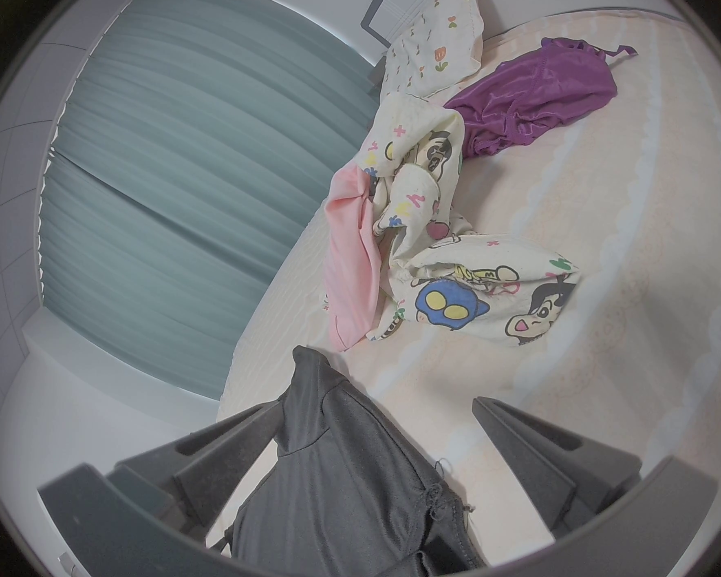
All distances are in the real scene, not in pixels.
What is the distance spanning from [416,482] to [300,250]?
0.82m

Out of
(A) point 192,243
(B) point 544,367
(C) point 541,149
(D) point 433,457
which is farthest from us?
(A) point 192,243

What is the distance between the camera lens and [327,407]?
168 millimetres

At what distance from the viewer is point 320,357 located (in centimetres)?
24.9

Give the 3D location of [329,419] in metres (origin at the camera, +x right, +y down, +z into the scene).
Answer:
(-0.027, 0.110, 0.159)

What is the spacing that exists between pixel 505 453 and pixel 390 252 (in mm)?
144

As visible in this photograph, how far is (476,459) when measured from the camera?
0.09 m

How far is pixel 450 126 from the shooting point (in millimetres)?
115

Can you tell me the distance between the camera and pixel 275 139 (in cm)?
109.8

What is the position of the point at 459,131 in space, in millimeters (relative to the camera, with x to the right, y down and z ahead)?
(69, -112, 120)

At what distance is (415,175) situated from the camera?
0.13 m

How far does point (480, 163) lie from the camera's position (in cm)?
19.9

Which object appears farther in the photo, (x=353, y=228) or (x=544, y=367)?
(x=353, y=228)

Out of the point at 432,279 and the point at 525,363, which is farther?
the point at 432,279

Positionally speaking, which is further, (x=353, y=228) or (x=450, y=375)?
(x=353, y=228)

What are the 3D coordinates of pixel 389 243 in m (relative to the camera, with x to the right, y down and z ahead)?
(0.023, -0.035, 0.162)

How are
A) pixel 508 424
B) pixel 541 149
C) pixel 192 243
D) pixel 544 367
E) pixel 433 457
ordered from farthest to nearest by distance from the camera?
pixel 192 243
pixel 541 149
pixel 433 457
pixel 544 367
pixel 508 424

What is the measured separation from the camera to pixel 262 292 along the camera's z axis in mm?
1572

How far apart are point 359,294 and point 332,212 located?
0.232 feet

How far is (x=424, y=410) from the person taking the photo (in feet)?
0.42

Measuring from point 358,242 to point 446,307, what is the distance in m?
0.08

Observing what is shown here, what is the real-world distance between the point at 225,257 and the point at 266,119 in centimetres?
95.1

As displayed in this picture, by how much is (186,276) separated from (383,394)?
1796 mm
